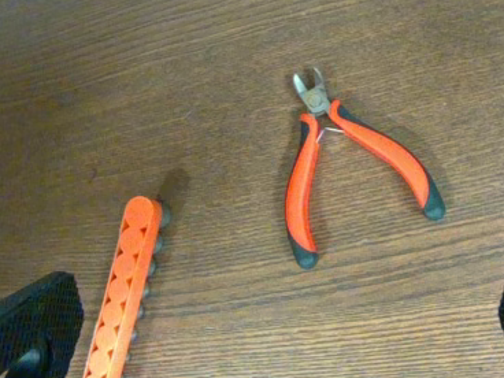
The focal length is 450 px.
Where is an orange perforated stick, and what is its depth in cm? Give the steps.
Pixel: (143, 215)
Endpoints: (108, 287), (142, 297)
Span in pixels = √((142 - 108)² + (297 - 287)²) = 35 px
Physical span ≈ 2.0 cm
Depth = focal length · physical span / span in pixels = 450 · 2.0 / 35 = 25.7 cm
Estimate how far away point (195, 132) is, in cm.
28.2
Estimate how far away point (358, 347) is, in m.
0.220
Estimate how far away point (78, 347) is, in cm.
26.6
